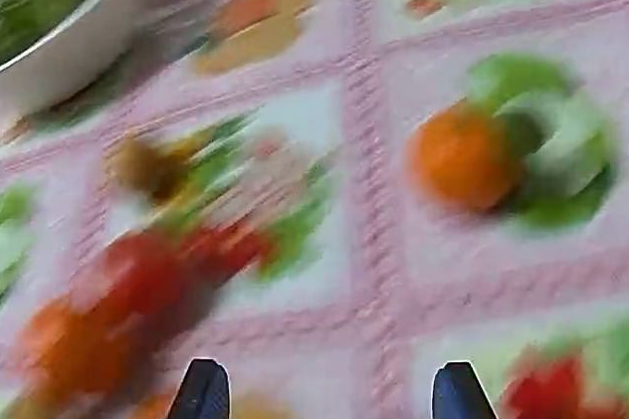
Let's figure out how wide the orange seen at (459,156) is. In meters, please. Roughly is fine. about 0.03 meters
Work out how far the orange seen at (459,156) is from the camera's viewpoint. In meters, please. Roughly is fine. about 0.18 meters
